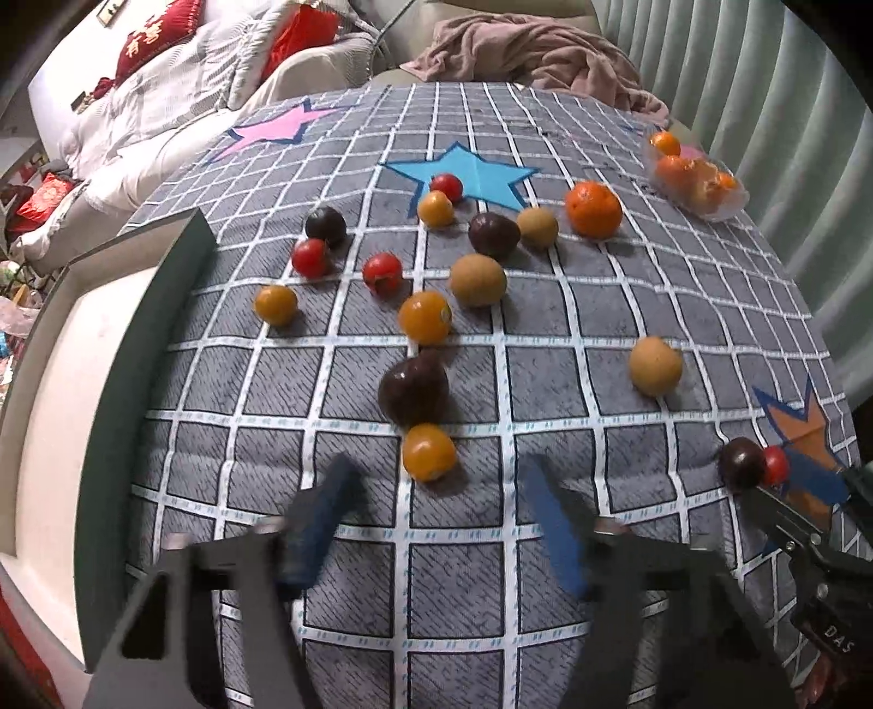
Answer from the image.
[request] Which vertical edge of the picture, right or left, is nearest to the larger orange @ (595, 212)?
[reply] right
[request] From the camera's view, which of the two is not the leftmost: the larger orange @ (595, 212) or the red fruit @ (383, 269)?
[reply] the larger orange
